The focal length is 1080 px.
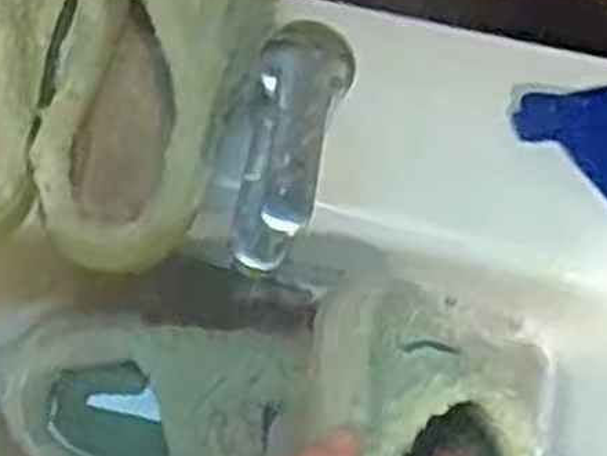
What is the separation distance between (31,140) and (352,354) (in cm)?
20.3

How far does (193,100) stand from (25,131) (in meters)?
0.090

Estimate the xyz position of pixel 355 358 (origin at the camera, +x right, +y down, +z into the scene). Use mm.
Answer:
(23, 58, 488)

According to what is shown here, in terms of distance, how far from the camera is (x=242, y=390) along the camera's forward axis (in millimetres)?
623

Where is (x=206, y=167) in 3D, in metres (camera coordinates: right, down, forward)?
(-0.051, -0.031, 0.563)

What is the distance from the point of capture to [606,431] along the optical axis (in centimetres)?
61.8

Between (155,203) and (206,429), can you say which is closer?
(155,203)

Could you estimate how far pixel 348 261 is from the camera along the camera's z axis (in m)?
0.629

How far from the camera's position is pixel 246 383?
0.625 metres

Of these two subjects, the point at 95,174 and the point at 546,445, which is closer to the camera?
the point at 95,174

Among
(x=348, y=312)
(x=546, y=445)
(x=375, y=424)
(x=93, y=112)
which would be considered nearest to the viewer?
(x=375, y=424)

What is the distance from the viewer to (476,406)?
471mm

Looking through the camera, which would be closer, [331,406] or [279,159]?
[331,406]

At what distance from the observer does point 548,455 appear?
2.074 feet

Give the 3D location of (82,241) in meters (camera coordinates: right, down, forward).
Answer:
(-0.115, 0.007, 0.552)

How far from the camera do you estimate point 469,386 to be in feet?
1.533

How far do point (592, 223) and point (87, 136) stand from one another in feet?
0.925

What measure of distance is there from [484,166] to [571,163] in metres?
0.046

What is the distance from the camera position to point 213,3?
544mm

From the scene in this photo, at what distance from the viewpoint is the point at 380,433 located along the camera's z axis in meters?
0.448

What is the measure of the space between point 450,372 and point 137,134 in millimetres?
213

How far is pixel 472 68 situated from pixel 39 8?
241mm

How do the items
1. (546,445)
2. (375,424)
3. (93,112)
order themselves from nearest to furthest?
(375,424), (93,112), (546,445)
